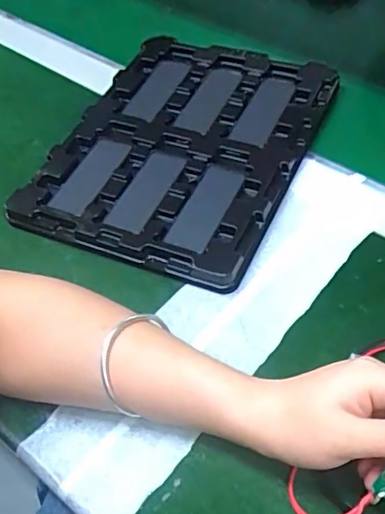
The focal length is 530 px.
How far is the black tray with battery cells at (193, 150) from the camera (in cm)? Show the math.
Edges: (8, 221), (338, 79)
Physical size ≈ 34.0 cm
Size in the image = sqrt((338 - 8)^2 + (221 - 79)^2) = 359 px
Depth = focal length * physical size / size in the image = 530 * 34.0 / 359 = 50.2 cm
